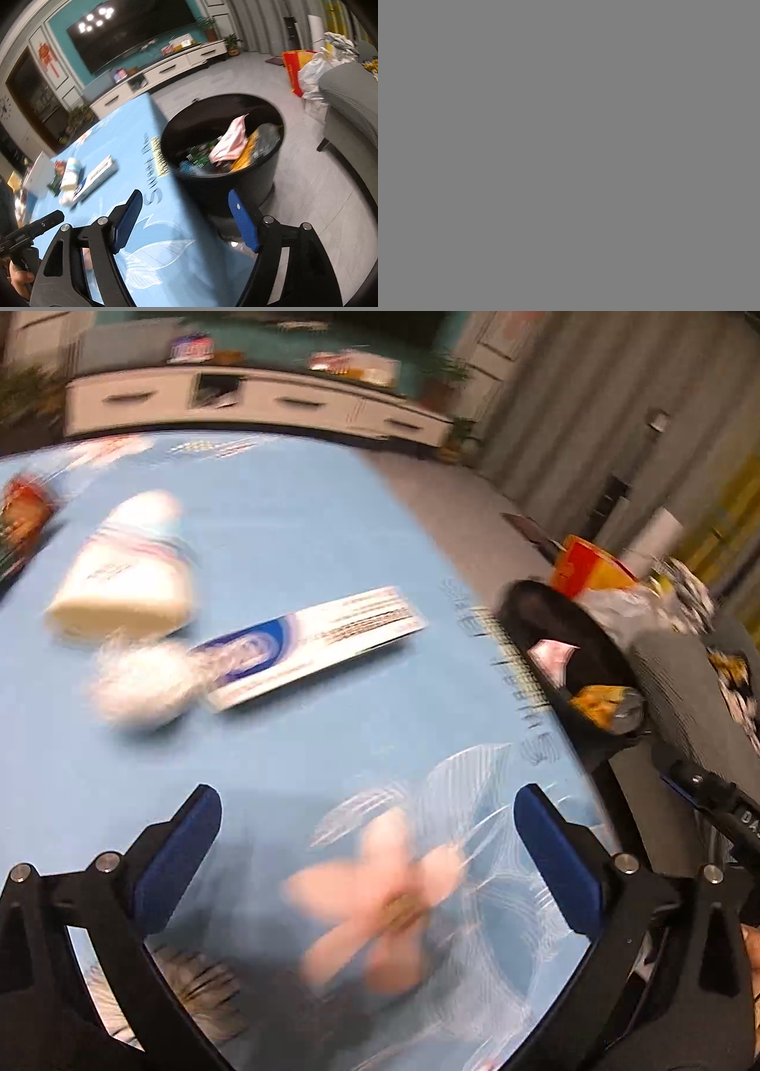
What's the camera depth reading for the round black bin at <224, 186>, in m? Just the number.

0.180

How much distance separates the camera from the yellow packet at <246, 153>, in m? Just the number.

0.208

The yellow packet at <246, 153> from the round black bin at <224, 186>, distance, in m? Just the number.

0.065

